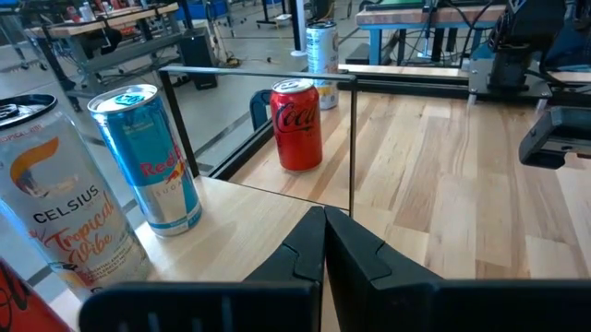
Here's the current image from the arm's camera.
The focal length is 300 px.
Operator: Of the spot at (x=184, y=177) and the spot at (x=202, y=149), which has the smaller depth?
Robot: spot at (x=184, y=177)
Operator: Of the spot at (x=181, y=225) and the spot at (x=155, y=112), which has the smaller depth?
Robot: spot at (x=155, y=112)
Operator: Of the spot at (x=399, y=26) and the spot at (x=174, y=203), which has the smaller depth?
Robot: spot at (x=174, y=203)
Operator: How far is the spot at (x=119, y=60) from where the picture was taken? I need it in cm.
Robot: 311.5
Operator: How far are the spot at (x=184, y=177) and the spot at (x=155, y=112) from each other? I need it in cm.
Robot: 6.6
